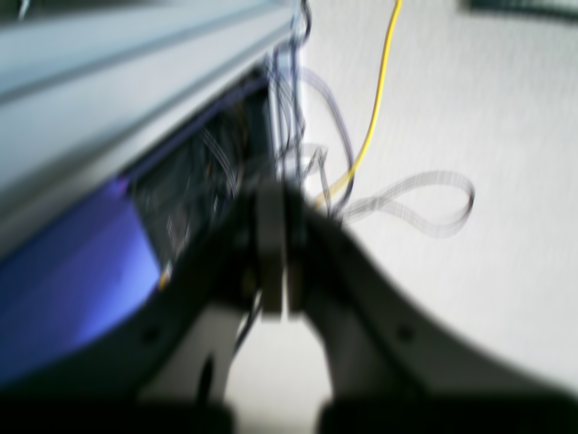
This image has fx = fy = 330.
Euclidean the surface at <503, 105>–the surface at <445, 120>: 7 cm
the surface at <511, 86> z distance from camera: 40 cm
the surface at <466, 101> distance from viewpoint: 42 cm
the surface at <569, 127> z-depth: 41 cm
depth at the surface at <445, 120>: 43 cm
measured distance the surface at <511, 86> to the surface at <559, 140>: 10 cm
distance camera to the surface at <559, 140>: 42 cm
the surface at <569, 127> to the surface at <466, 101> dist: 13 cm
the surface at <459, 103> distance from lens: 42 cm
